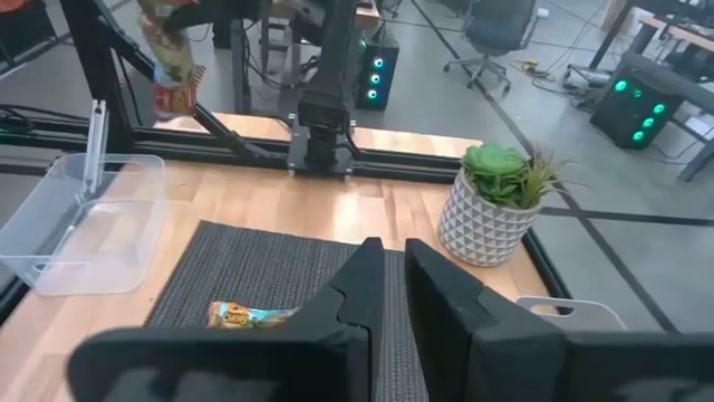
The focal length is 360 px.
What's the z-distance of the spot at (677, 198) from the camera, in m? 2.55
What's the z-distance of the spot at (555, 252) from the camera, in m? 1.94
What's the z-distance of the spot at (578, 92) from the camera, in m? 3.69
What's the z-distance of the spot at (493, 136) from the camera, in m? 2.86
What's the z-distance of the spot at (264, 209) from the camera, in m? 0.61
What's the z-distance of the spot at (624, 176) from the camera, in m? 2.67
